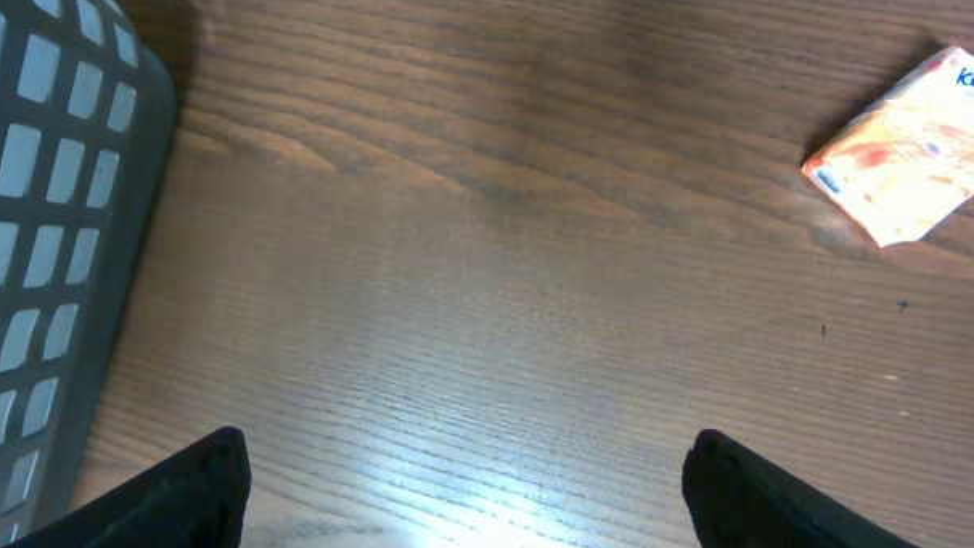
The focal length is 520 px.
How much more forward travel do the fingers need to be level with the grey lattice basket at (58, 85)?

13.9 cm

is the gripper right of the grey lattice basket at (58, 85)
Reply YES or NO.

YES

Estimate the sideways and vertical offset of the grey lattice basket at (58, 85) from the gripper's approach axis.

15.5 cm left, then 5.0 cm up

